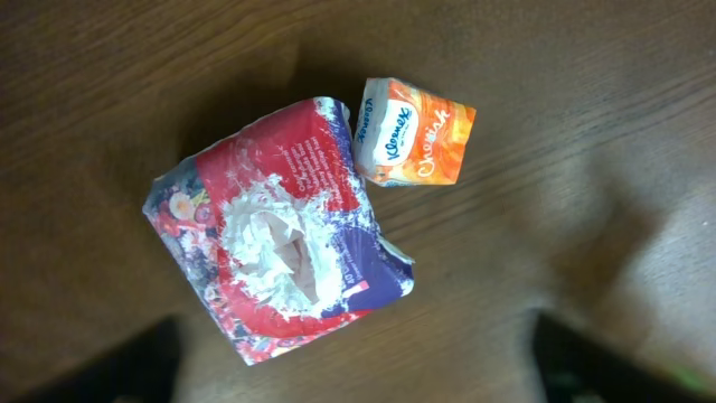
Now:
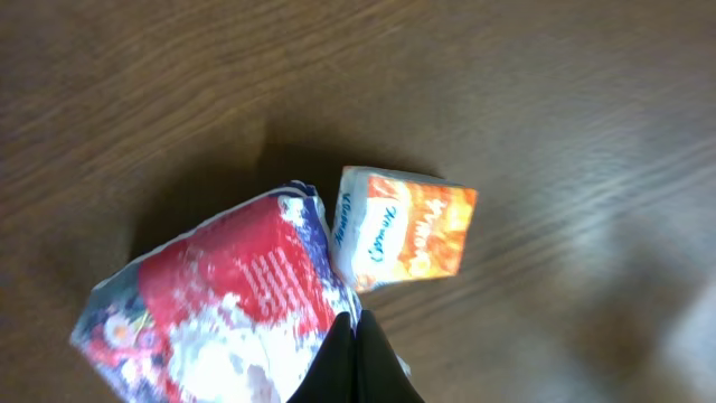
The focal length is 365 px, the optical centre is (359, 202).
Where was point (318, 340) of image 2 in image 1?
[341, 218]
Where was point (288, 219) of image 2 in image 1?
[321, 114]
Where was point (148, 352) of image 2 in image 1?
[203, 225]
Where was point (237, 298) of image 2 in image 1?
[280, 177]
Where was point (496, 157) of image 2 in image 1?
[494, 86]
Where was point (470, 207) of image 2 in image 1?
[470, 123]
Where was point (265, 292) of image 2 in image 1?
[302, 173]
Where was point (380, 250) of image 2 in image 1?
[395, 146]
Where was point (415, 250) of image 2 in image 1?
[423, 153]
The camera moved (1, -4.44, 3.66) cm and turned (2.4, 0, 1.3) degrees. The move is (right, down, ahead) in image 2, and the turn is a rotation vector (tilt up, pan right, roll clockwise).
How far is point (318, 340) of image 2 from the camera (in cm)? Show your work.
Match in image 1: (341, 218)
Lens distortion: small
With the camera's turn undone = (341, 218) rotated by (-2.4, 0, -1.3) degrees = (341, 234)
Shift in y = 234 - 340 = -106 px
Pixels from centre = 234 - 202 = 32 px
Depth = (focal length * move down - pixels from centre * move ahead) / shift = (365 * (-4.44) - 32 * 3.66) / (-106) = (-1620.6 - 117.12) / (-106) = -1737.72 / (-106) = 16.4 cm
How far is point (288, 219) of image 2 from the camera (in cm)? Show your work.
Match in image 1: (321, 114)
Lens distortion: small
With the camera's turn undone = (321, 114) rotated by (-2.4, 0, -1.3) degrees = (320, 131)
Shift in y = 131 - 219 = -88 px
Pixels from centre = 131 - 202 = -71 px
Depth = (focal length * move down - pixels from centre * move ahead) / shift = (365 * (-4.44) - (-71) * 3.66) / (-88) = (-1620.6 - (-259.86)) / (-88) = -1360.74 / (-88) = 15.5 cm
